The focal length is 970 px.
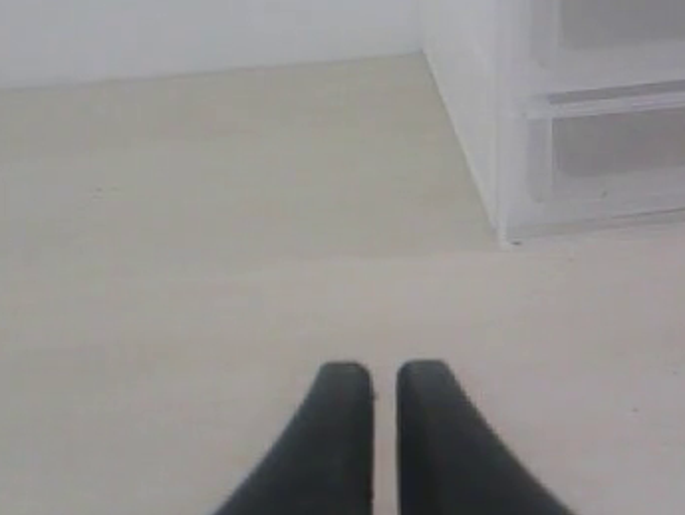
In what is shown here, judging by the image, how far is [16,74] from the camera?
2.210 ft

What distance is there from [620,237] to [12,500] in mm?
298

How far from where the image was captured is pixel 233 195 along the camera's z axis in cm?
54.3

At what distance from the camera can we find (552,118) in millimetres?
452

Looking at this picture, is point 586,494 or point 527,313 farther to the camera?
point 527,313

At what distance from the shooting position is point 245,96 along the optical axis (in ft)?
2.127

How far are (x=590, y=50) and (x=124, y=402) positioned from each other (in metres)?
0.258

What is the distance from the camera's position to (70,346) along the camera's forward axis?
44.6 cm

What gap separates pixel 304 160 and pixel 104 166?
0.388 ft

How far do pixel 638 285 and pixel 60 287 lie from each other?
0.276 meters

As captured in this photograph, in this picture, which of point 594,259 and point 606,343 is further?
point 594,259

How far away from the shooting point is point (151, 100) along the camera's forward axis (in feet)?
2.150

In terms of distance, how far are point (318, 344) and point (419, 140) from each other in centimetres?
19.3

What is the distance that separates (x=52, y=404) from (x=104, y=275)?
0.297 ft

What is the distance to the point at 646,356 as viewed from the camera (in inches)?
16.13

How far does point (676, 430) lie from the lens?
0.375 meters

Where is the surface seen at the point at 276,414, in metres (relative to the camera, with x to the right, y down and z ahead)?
(-0.026, 0.063, 0.399)

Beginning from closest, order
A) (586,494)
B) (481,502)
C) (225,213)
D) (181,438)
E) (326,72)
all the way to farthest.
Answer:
(481,502)
(586,494)
(181,438)
(225,213)
(326,72)

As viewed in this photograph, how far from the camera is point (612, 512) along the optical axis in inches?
13.63

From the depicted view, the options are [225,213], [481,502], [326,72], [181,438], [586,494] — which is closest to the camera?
[481,502]

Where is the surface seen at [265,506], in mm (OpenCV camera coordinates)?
(-6, 21, 83)

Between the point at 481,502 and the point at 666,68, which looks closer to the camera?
the point at 481,502

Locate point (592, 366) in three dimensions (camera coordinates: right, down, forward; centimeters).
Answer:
(10.5, 4.6, 40.8)
